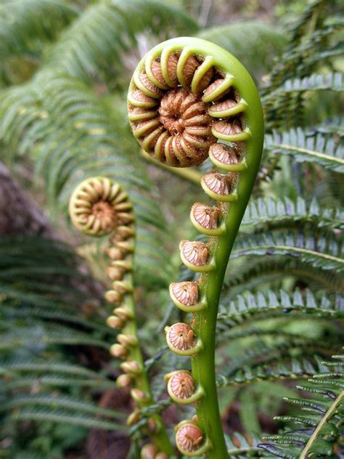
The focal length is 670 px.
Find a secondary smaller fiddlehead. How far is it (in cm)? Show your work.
Location: (120, 227)
Edge pixels: (96, 177), (154, 456)
Size in the image = sqrt((154 - 96)**2 + (456 - 177)**2) = 285 px
True size ~ 21.0 cm
Depth = focal length * true size / size in the image = 670 * 21.0 / 285 = 49.4 cm
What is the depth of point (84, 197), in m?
0.49
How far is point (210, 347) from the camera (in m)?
0.35
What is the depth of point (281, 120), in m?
0.57
